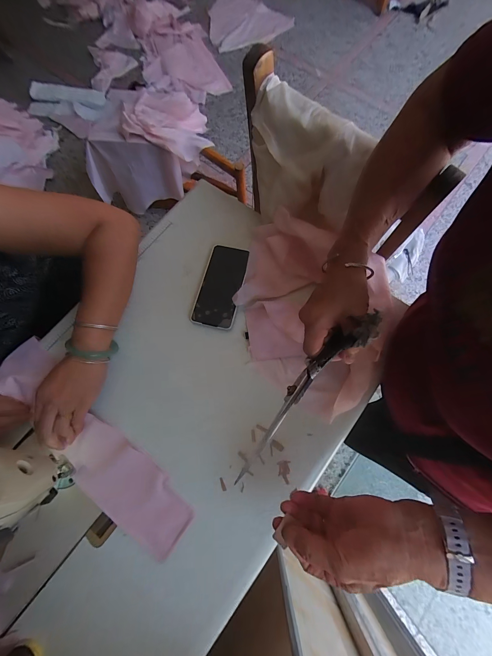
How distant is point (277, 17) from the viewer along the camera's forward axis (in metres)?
1.650

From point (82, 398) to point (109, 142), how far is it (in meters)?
1.096

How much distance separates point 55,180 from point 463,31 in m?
2.367

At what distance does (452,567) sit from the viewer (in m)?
0.226

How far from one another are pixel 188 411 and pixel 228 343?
125mm

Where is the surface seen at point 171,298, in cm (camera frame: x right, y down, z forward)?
(-13.1, -5.1, 47.9)

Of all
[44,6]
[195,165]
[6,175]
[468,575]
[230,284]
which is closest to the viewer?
[468,575]

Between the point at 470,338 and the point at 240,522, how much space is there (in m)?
0.370

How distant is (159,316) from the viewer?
474 millimetres

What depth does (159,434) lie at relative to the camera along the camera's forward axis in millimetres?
420

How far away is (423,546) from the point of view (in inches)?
9.26

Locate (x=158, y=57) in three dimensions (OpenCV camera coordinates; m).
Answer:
(-0.531, -1.639, 1.643)

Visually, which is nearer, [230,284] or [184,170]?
[230,284]

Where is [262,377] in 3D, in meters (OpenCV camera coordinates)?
(0.028, 0.081, 0.448)

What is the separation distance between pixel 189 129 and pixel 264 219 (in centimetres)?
84.1

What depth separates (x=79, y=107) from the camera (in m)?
1.513

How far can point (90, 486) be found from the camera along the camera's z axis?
1.332ft

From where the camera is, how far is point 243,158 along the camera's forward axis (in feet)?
4.893

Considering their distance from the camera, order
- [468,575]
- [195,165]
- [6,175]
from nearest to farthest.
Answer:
1. [468,575]
2. [195,165]
3. [6,175]

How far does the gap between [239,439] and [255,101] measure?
0.535 meters

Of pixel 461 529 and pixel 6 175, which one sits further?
pixel 6 175

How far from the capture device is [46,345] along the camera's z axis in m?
0.472

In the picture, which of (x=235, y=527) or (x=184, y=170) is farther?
(x=184, y=170)
